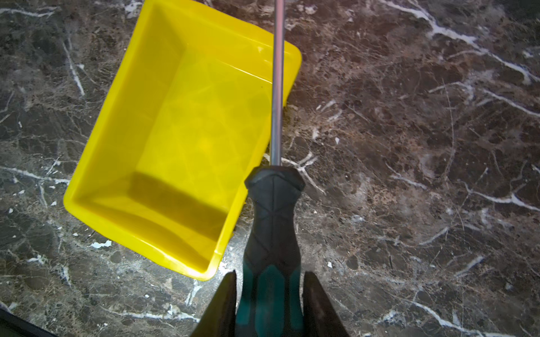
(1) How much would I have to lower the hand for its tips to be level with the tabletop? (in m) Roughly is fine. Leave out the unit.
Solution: 0.17
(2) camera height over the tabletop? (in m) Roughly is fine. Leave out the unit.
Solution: 0.26
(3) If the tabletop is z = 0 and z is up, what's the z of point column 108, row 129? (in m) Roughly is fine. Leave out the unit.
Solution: 0.07
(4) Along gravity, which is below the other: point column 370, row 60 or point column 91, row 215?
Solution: point column 370, row 60
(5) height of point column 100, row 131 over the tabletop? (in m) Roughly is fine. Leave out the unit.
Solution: 0.08
